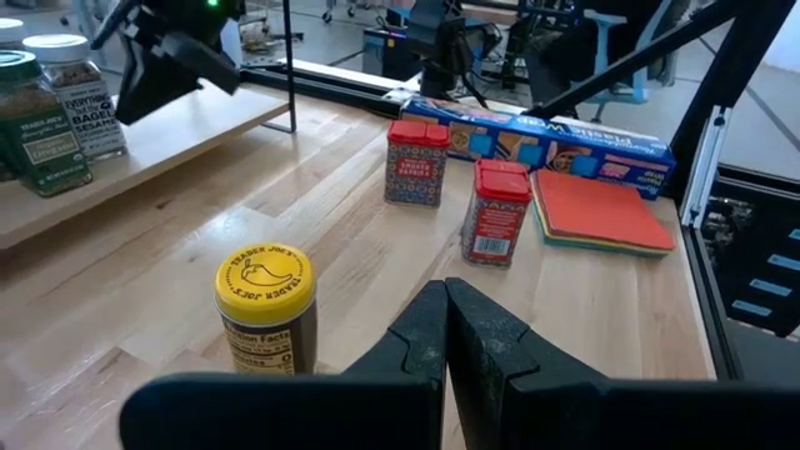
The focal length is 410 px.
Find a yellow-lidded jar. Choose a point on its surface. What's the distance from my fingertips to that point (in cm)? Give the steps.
Where the fingertips would meet: at (440, 299), depth ≈ 11.0 cm
Yellow-lidded jar: at (265, 285), depth ≈ 19.8 cm
Forward = object depth - fingertip depth = 19.8 - 11.0 = 8.8 cm
Right of the fingertips ≈ -7.7 cm
Down from the fingertips ≈ 0.9 cm
Straight-line distance = sqrt(forward^2 + right^2 + down^2) = sqrt(8.8^2 + (-7.7)^2 + 0.9^2) = 11.7 cm
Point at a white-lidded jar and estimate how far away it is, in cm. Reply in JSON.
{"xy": [73, 74], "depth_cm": 35.7}
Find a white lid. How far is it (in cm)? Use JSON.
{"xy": [54, 48], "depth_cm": 34.4}
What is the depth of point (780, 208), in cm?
52.4
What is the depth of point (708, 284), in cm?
40.4
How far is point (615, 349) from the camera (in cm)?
32.3
